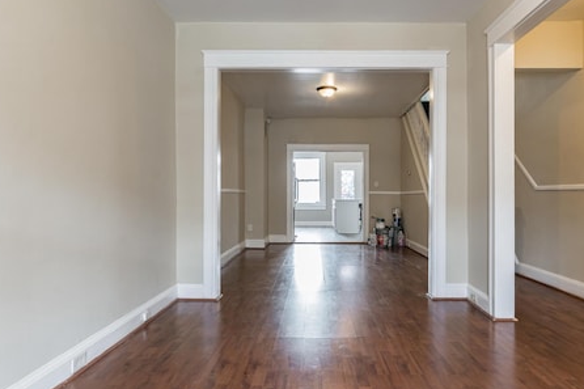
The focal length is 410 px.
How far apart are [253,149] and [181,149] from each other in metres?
4.04

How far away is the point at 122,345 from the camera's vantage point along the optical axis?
249cm

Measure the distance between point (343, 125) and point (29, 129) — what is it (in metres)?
6.92

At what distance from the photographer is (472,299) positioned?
332 centimetres

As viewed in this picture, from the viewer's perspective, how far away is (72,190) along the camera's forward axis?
2.07 m

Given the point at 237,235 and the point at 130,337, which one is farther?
the point at 237,235

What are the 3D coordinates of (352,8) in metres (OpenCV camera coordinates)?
(0.49, -1.46, 3.20)

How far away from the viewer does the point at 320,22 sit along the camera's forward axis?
348cm

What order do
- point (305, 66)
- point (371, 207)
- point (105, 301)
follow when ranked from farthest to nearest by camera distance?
point (371, 207)
point (305, 66)
point (105, 301)

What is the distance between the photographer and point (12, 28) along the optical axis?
1693 millimetres

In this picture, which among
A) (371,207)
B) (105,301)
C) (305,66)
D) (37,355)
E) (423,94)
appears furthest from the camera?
(371,207)

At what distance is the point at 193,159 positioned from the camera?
3.60 metres

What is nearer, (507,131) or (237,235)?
(507,131)

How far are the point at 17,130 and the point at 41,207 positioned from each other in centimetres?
34

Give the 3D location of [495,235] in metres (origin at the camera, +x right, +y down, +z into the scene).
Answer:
(1.50, 0.30, 2.89)

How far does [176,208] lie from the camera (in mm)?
3574

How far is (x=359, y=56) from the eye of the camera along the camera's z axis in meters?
3.46

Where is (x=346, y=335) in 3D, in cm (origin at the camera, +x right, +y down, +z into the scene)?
(36, 91, 258)

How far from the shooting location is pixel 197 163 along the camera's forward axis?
3.60 metres

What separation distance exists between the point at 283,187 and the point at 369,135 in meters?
2.06

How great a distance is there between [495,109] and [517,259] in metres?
2.34

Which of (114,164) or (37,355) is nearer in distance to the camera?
(37,355)

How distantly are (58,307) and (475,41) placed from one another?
3411 millimetres
